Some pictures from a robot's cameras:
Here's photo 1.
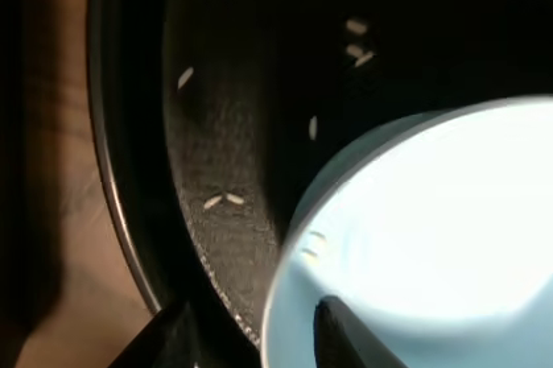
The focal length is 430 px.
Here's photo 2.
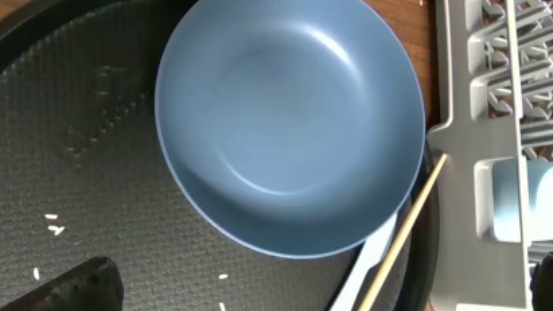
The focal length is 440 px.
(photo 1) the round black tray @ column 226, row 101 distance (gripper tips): 68 mm.
